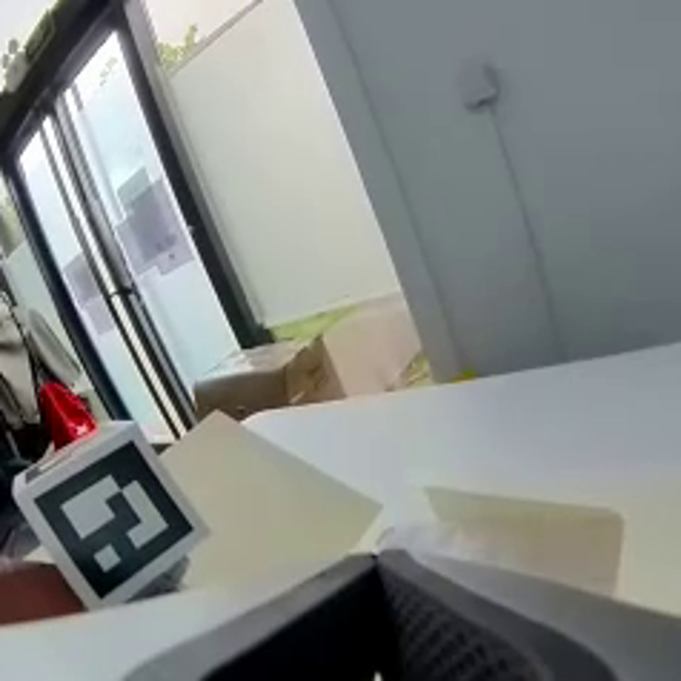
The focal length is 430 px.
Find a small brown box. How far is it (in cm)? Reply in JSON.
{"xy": [276, 376], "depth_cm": 134.6}
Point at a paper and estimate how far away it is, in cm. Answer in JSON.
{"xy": [276, 513], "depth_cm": 40.1}
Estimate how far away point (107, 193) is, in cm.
194.8
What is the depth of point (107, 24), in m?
1.53
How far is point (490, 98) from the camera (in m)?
0.92
